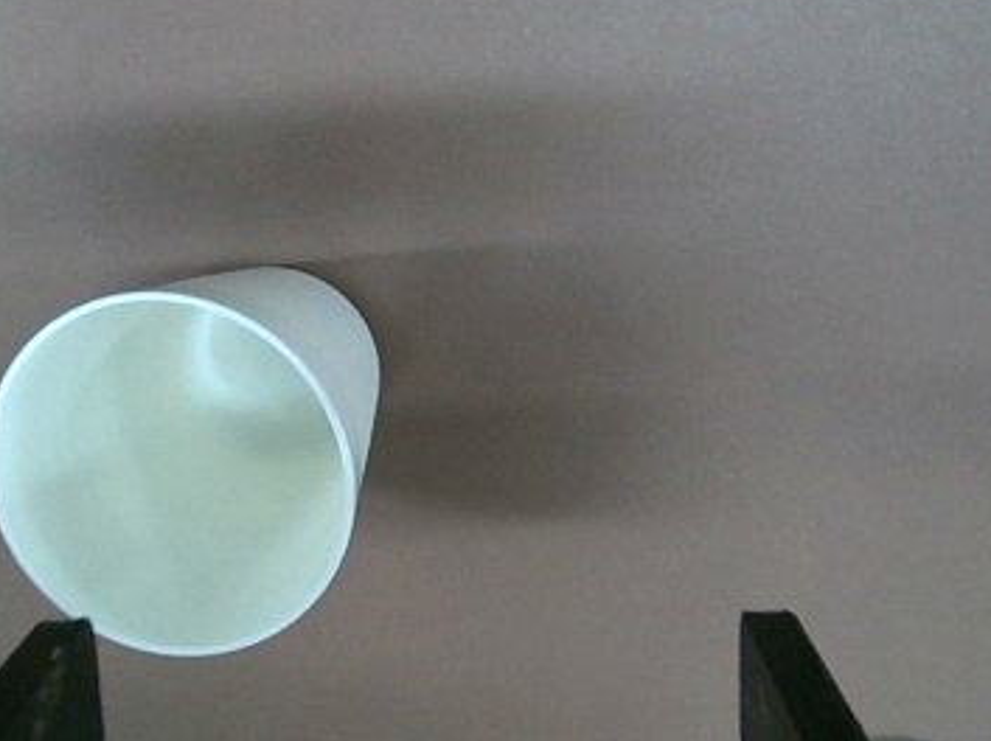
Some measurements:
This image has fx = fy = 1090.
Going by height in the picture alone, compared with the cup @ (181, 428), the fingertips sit lower.
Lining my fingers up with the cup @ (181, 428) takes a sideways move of 66 millimeters to the left.
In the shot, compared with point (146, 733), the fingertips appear higher.
